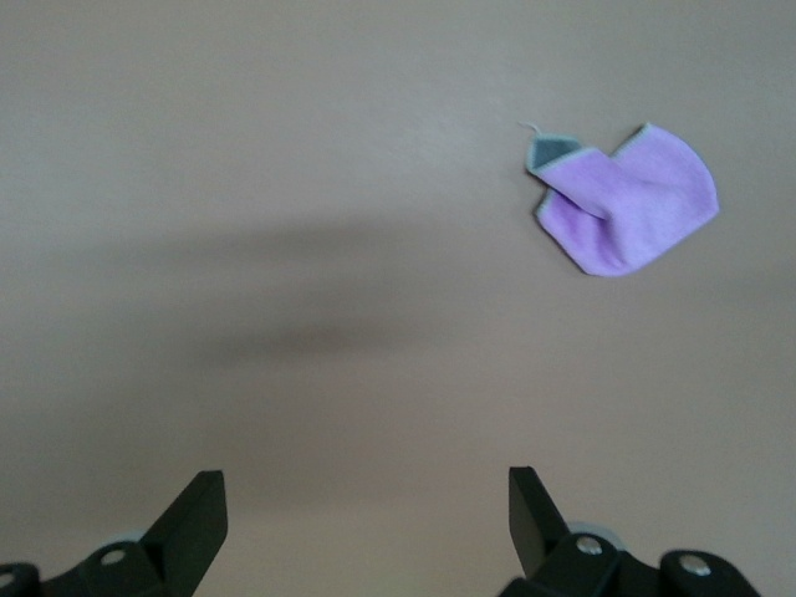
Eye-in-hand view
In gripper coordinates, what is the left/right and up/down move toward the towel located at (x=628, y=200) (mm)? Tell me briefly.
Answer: You'd move 229 millimeters to the right and 120 millimeters up.
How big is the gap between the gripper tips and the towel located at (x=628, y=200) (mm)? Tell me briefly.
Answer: It measures 399 millimeters.
